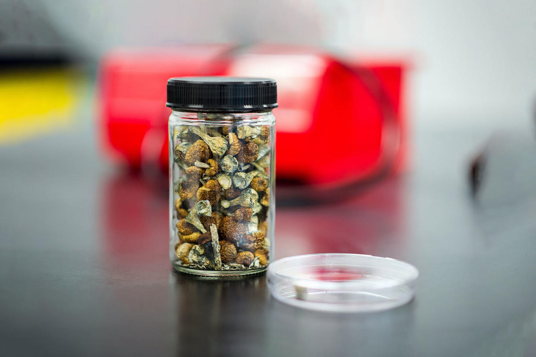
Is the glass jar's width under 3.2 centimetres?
no
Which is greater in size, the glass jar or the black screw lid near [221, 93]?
glass jar
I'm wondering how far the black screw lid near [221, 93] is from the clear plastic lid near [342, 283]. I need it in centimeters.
13.6
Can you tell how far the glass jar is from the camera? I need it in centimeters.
57.4
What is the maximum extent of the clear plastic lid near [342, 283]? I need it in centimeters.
8.7
